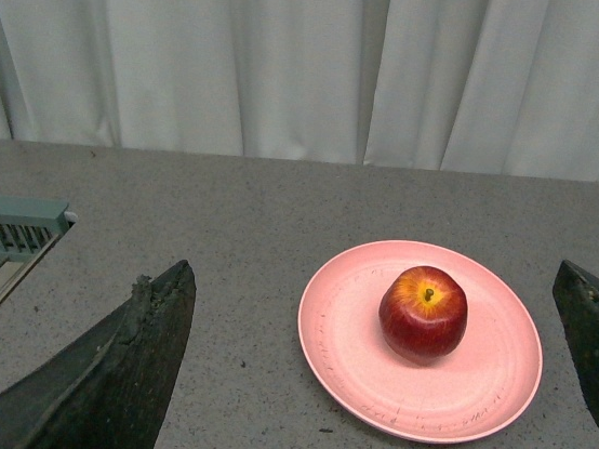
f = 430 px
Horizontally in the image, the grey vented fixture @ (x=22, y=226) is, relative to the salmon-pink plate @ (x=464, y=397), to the left.
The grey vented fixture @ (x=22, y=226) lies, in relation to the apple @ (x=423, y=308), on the left side of it in the image.
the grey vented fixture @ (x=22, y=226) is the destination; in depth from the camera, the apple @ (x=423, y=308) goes farther
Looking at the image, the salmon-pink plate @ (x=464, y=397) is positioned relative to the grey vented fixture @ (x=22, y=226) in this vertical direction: down.
